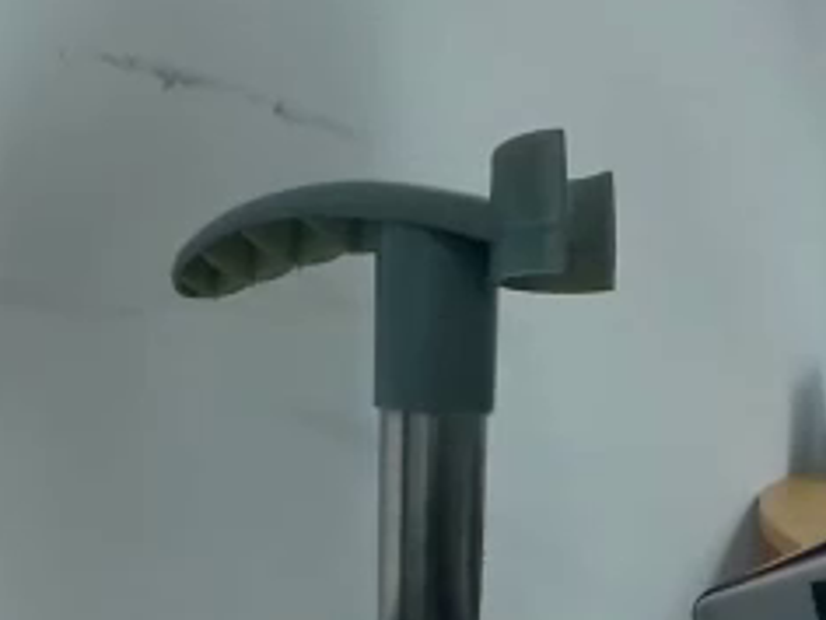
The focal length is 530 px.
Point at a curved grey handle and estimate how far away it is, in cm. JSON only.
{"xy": [544, 236], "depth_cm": 8.2}
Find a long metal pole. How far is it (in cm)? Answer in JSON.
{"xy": [432, 453], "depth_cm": 8.9}
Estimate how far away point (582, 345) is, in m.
0.39
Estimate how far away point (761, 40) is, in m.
0.77
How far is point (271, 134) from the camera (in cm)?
23.1
